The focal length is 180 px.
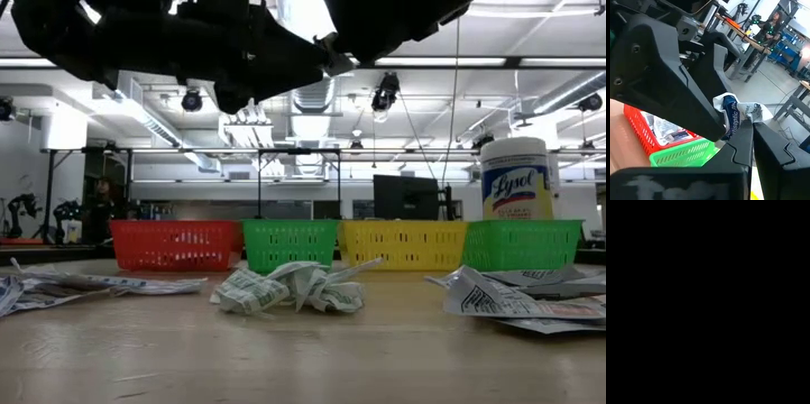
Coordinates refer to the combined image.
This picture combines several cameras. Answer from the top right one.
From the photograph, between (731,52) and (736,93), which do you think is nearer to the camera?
(731,52)

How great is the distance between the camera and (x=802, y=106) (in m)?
2.702

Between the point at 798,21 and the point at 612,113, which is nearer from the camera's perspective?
the point at 612,113

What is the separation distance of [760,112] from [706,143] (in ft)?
0.921

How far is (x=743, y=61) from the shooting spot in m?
3.396

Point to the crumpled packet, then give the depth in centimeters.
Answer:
(732, 114), 11.2 centimeters

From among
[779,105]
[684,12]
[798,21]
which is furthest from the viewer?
[798,21]

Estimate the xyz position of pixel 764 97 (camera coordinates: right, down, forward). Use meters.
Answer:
(1.110, -0.051, 3.579)

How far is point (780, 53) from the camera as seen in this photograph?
5224mm

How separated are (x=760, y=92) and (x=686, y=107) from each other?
149.68 inches

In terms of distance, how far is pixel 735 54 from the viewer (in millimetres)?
206

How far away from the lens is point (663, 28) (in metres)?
0.112

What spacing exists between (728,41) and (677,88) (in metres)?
0.104

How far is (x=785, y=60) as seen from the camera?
5132 millimetres

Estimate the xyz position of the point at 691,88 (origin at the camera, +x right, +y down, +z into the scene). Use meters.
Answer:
(-0.010, -0.007, 0.113)

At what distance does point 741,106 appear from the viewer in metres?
0.107

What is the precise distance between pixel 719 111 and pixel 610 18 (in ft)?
0.266

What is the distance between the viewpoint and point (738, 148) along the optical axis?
69mm
